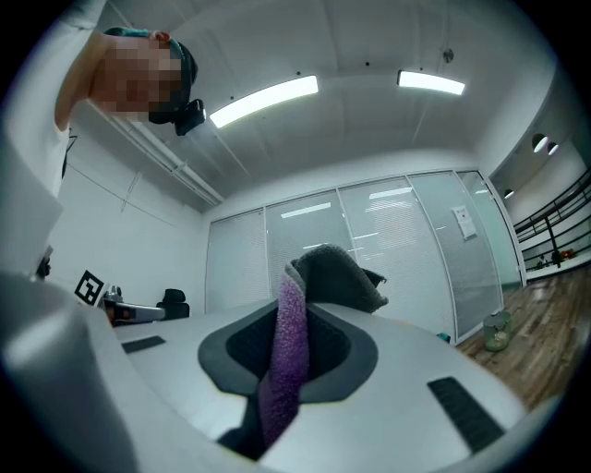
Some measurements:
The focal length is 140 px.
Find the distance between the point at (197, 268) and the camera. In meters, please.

Maybe 1.898 meters.

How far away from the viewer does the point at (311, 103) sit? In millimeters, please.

Maybe 1664 millimeters.

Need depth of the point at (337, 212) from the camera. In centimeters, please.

Depth: 168.3 centimeters.

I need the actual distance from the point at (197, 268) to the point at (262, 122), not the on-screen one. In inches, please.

Roughly 101.4 inches.

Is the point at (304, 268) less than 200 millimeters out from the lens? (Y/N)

Y.

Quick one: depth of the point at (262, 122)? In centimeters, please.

The point at (262, 122) sits about 188.4 centimeters away.

